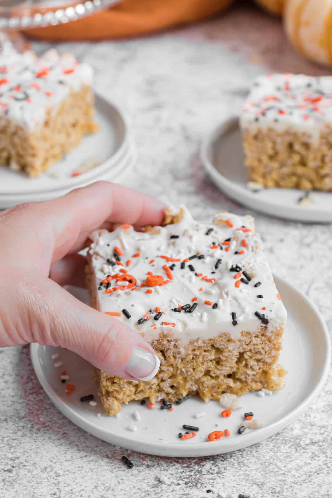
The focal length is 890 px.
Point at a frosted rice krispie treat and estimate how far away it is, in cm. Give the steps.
Location: (191, 306)
Endpoints: (118, 228), (272, 389)
Size in pixels = √((272 − 118)² + (389 − 228)²) = 223 px
True size ≈ 8.6 cm
Distance = focal length × true size ÷ size in pixels = 890 × 8.6 ÷ 223 = 34.3 cm
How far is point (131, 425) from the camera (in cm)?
33.6
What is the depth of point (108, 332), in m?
0.317
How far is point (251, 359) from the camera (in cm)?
34.2
